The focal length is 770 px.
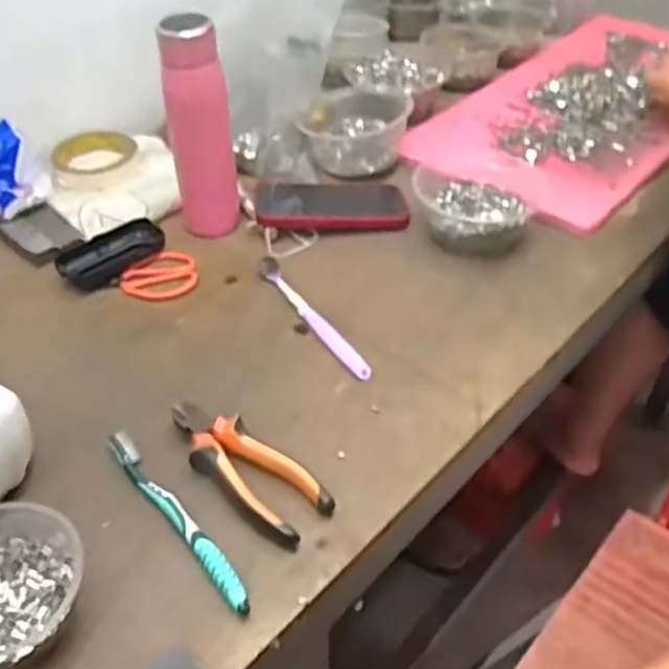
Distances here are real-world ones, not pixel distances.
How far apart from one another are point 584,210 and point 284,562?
1.638ft

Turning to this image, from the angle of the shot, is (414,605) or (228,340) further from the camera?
(414,605)

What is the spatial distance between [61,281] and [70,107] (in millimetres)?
215

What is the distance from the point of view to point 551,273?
2.473 ft

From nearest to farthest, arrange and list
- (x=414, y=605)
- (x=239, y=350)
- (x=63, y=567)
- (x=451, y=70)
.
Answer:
1. (x=63, y=567)
2. (x=239, y=350)
3. (x=451, y=70)
4. (x=414, y=605)

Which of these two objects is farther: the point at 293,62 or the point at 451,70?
the point at 451,70

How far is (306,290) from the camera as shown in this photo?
0.735 metres

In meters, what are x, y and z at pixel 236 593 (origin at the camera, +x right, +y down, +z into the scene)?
(-0.063, 0.168, 0.498)

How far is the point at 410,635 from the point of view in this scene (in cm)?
107.4

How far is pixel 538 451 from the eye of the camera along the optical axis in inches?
49.63

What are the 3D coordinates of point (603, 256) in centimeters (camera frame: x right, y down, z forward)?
(26.7, -7.7, 76.6)

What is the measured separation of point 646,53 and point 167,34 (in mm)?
718

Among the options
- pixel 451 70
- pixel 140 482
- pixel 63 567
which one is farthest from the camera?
pixel 451 70

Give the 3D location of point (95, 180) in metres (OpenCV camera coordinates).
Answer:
(-0.263, -0.169, 0.830)

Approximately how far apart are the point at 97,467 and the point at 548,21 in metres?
0.928

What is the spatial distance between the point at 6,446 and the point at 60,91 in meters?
0.444

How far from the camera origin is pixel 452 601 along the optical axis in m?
1.092

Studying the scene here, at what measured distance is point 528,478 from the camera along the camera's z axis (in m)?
1.280

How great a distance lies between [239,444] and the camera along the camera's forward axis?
57.8cm

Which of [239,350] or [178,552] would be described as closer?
[178,552]

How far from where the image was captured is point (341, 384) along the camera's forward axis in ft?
2.127

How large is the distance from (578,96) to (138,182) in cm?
56.9

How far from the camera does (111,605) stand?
0.506 metres
